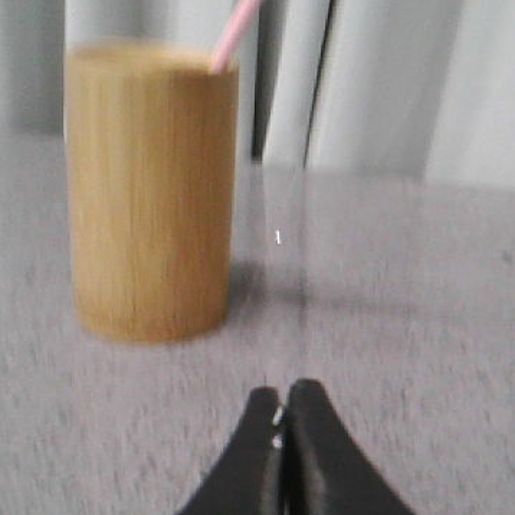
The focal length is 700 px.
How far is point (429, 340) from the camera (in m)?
0.376
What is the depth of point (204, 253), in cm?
33.9
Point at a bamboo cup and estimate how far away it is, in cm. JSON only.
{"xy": [150, 117], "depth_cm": 30.2}
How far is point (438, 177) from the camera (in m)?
0.718
